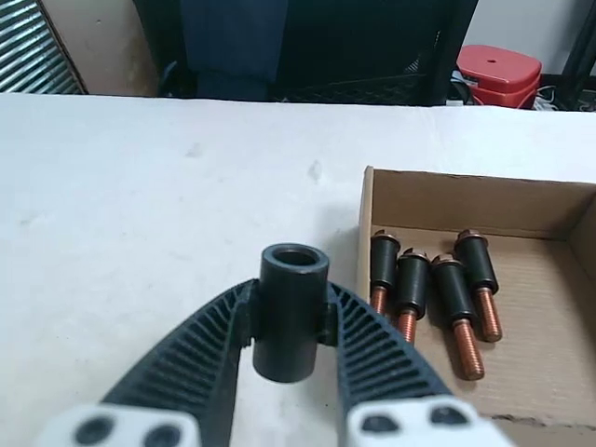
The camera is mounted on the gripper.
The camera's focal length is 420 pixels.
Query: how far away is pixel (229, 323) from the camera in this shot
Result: approximately 11.1 centimetres
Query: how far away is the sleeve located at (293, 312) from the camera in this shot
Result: approximately 12.3 centimetres
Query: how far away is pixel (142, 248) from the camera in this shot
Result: approximately 28.7 centimetres
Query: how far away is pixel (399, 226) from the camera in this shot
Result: approximately 29.6 centimetres
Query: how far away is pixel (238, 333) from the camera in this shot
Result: approximately 11.3 centimetres
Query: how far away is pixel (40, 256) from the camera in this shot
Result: approximately 28.3 centimetres
